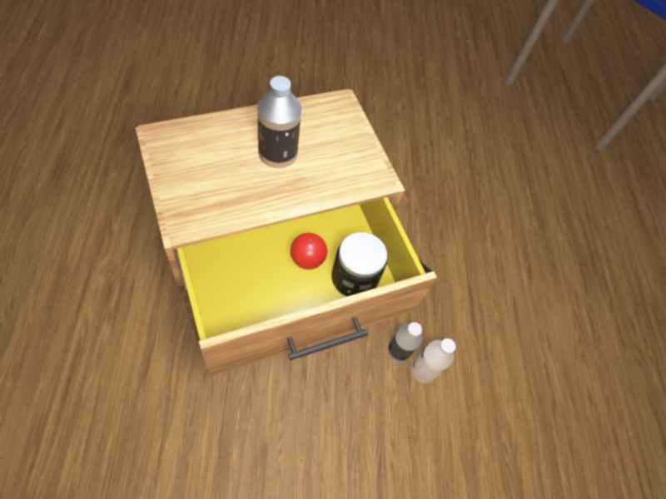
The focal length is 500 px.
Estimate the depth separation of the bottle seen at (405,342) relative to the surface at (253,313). 229 mm
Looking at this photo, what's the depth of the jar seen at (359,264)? 833 mm
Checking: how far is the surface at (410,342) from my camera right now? 1097 mm
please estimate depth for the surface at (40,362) 1098 mm
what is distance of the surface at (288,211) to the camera 805 mm
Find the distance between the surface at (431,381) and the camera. 1175 mm
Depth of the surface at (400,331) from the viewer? 1116 mm
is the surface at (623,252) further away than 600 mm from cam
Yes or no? yes
